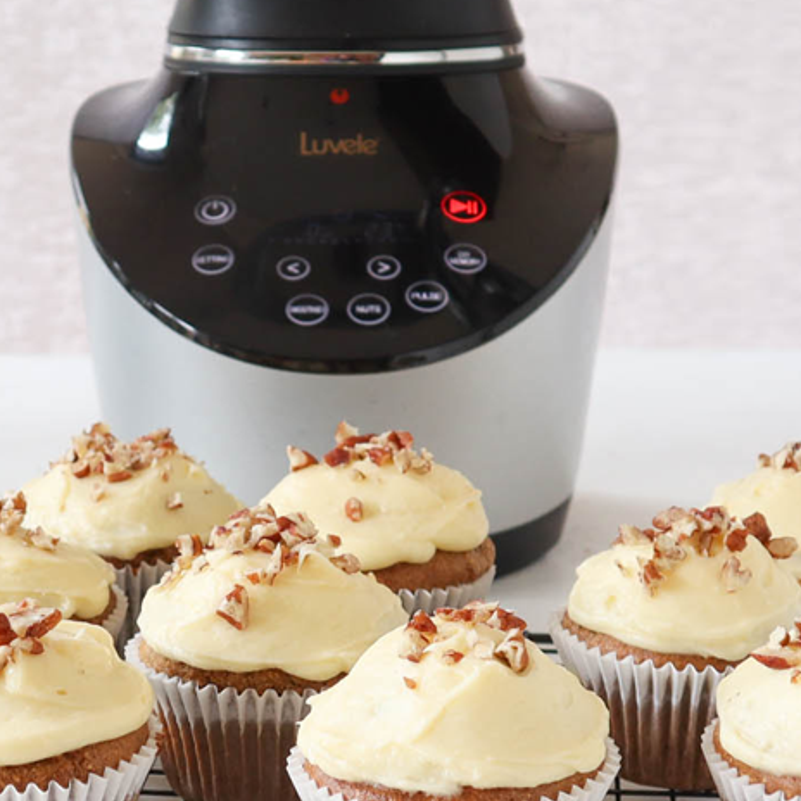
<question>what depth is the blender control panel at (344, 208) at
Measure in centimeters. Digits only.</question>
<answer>87.3</answer>
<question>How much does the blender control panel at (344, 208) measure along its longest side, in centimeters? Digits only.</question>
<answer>15.8</answer>
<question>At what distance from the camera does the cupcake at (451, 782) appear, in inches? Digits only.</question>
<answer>26.5</answer>
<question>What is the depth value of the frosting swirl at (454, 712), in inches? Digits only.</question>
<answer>26.7</answer>
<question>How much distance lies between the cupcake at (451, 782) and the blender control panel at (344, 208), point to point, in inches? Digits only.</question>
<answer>9.7</answer>
